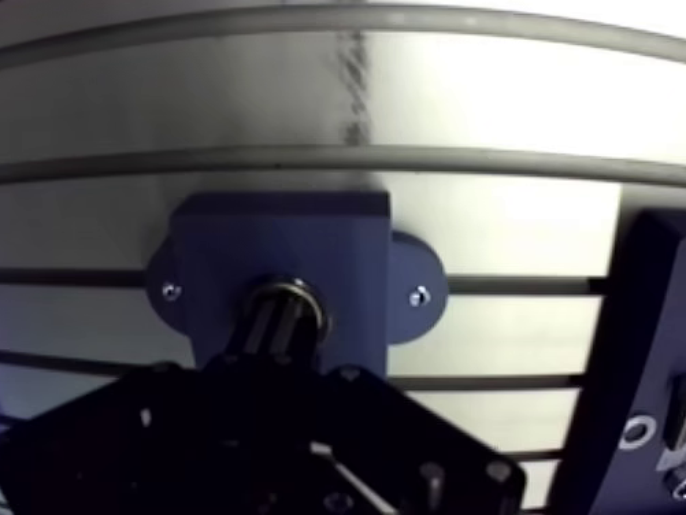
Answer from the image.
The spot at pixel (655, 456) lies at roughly 23.1cm from the camera.
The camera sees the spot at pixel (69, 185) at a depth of 19.3cm.
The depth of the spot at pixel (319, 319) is 17.8cm.
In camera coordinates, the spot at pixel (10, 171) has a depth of 19.9cm.
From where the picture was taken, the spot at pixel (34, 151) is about 18.7cm away.
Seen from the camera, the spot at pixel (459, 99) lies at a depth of 17.0cm.
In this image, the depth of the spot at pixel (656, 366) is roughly 20.5cm.
